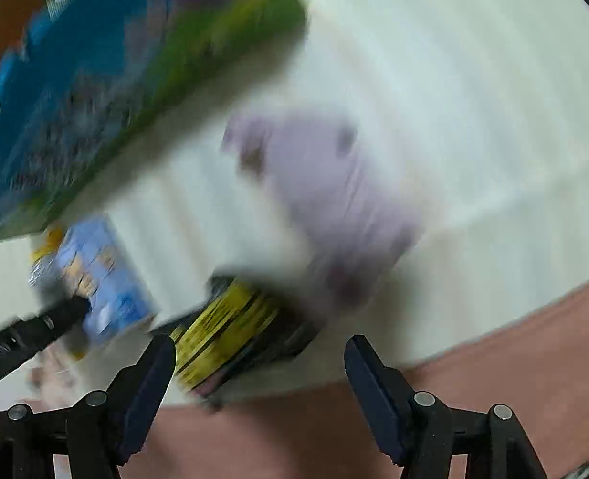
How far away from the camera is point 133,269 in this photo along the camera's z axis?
19.9 centimetres

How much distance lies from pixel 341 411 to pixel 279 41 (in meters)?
0.240

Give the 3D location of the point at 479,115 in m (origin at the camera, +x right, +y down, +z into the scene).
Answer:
(0.103, -0.069, 0.128)

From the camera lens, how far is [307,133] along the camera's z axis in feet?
0.505

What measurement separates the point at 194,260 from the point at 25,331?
141 mm

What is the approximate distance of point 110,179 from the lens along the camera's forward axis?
0.196 meters

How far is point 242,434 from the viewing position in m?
0.197

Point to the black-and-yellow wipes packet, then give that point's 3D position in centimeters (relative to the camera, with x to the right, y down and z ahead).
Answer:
[233,335], at (-3.6, 5.6, 16.5)

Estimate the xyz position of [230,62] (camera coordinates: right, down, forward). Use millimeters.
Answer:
(-37, -113, 161)

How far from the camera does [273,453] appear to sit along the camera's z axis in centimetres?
19.3

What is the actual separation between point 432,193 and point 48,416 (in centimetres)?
18.4

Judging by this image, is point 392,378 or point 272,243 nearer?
point 392,378

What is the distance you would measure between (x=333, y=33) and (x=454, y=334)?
18.5 centimetres

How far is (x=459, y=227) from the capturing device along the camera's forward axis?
0.140m

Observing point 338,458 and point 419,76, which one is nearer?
point 419,76

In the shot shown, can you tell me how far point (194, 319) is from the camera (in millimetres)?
168

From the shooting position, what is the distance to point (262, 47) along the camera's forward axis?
0.153 meters

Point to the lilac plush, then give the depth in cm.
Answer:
(328, 205), 15.7 cm
